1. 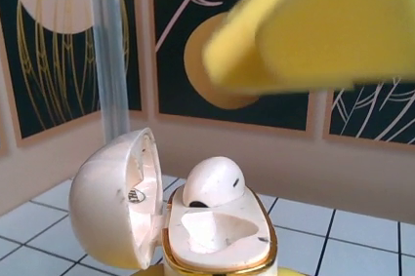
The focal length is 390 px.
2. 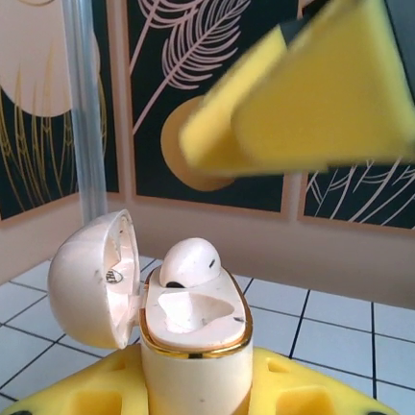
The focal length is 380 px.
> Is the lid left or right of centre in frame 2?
Left.
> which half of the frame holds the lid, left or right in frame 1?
Left.
